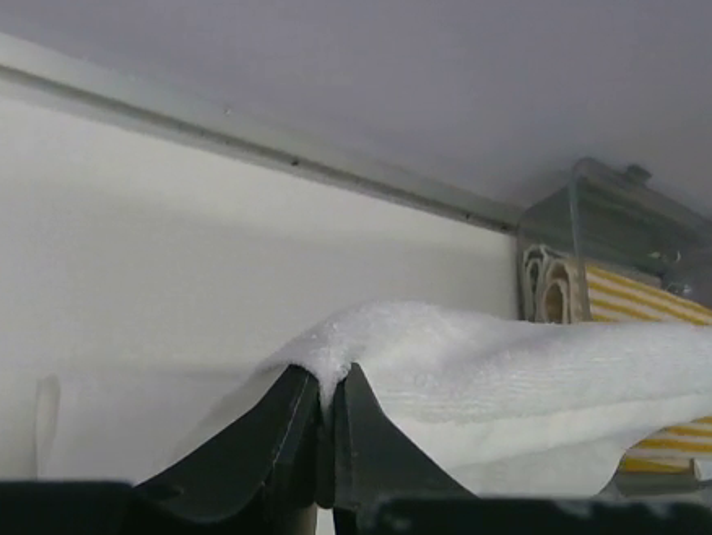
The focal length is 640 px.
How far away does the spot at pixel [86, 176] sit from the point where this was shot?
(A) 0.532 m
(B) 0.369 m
(B)
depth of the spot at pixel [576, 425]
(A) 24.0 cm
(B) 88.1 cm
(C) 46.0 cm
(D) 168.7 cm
(A)
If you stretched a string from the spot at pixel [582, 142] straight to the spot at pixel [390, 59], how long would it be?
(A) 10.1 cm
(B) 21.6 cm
(B)
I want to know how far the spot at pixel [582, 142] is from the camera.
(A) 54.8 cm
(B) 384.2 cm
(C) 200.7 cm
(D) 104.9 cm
(A)
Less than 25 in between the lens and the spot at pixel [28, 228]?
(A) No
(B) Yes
(B)
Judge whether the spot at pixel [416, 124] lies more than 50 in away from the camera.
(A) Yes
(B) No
(B)
